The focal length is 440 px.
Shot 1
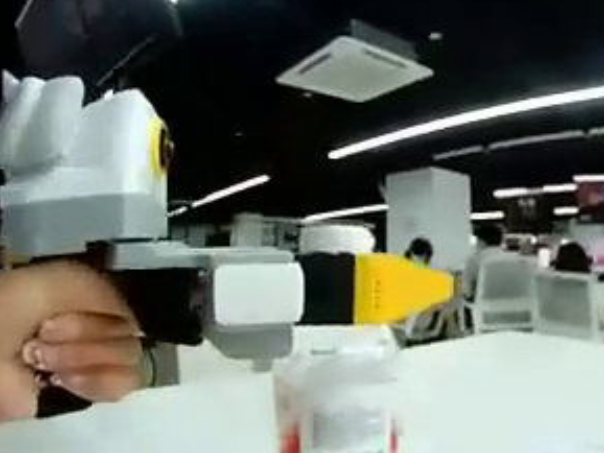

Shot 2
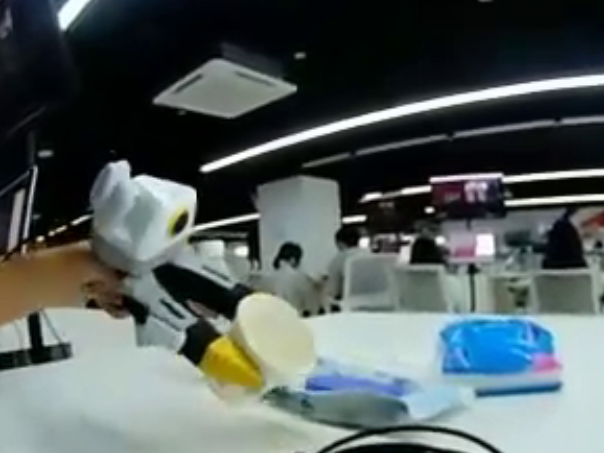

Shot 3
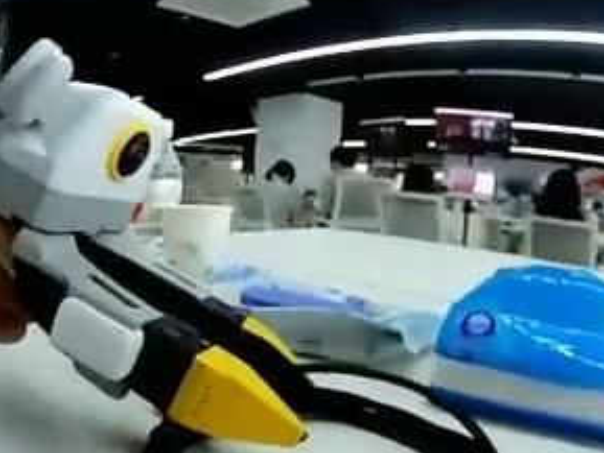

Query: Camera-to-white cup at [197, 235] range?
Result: 0.40 m
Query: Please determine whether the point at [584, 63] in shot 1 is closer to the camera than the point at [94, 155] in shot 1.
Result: no
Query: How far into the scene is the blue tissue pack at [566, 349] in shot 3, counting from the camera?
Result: 0.18 m
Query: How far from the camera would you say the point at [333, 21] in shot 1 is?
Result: 3.35 m
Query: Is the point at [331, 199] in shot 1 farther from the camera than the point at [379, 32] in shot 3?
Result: yes
